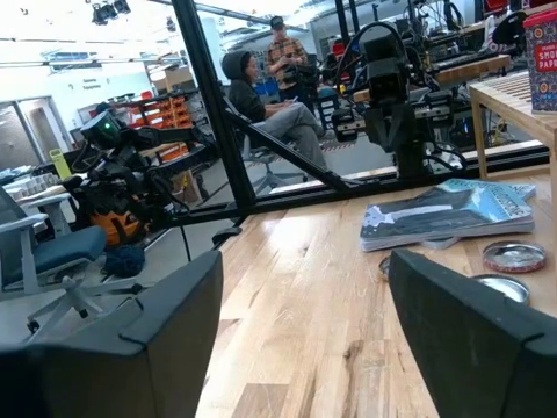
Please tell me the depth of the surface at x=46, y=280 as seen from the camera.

2001 mm from the camera.

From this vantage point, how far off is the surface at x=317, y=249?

Estimated at 594 mm.

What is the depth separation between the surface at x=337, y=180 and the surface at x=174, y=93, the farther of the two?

The gap is 4188 mm.

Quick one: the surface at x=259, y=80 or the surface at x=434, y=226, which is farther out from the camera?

The surface at x=259, y=80, I'd say.

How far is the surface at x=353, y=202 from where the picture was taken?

Estimated at 745 mm.

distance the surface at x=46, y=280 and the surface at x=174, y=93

Close to 3536 mm.

